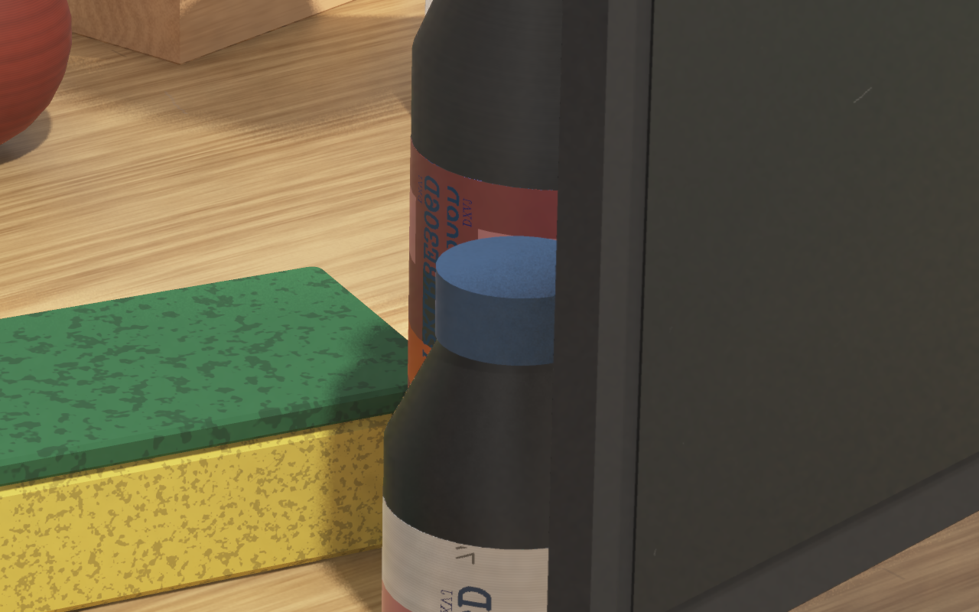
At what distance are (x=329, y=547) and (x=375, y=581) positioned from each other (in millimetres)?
14

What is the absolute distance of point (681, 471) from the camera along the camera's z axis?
0.59m

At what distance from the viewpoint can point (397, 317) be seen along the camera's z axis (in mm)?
1014

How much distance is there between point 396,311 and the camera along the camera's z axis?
1.02 metres

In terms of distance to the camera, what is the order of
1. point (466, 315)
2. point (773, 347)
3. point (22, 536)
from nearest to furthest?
1. point (773, 347)
2. point (466, 315)
3. point (22, 536)

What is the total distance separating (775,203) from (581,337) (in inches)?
1.55

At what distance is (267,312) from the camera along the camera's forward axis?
91.8 centimetres

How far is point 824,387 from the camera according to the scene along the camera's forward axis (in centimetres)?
61.3

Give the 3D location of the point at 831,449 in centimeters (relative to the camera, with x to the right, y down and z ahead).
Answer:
(5.1, 2.1, 61.9)

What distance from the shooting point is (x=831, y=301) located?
60.8 centimetres

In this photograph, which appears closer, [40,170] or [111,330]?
[111,330]

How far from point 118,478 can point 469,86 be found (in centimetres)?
12.7

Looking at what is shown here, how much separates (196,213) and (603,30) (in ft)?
1.74

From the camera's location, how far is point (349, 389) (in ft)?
2.89

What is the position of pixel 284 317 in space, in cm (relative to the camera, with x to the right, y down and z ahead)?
(-4.5, 0.3, 91.5)

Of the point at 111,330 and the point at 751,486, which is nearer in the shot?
the point at 751,486

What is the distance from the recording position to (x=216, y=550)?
34.44 inches
